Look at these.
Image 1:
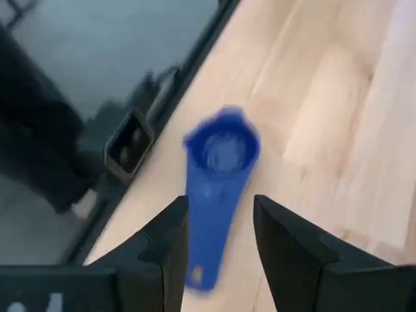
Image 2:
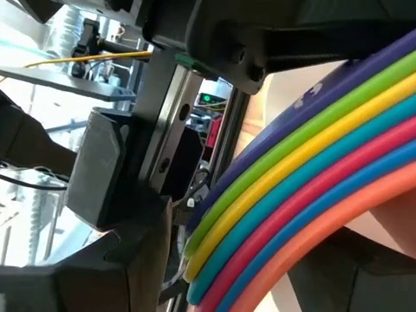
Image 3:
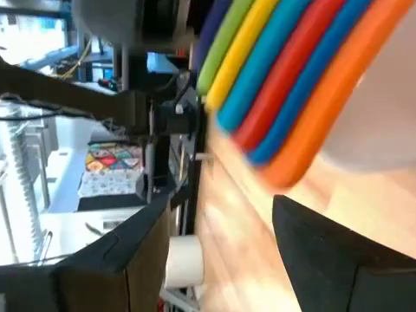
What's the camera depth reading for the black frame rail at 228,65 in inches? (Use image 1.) about 10.5 inches
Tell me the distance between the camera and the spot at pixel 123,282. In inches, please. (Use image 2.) about 2.2 inches
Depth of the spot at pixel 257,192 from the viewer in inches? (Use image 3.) about 12.9 inches
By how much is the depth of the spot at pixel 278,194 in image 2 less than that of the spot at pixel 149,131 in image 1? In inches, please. 5.7 inches
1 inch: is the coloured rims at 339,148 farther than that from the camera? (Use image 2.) yes
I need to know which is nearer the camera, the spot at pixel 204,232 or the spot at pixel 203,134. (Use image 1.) the spot at pixel 204,232
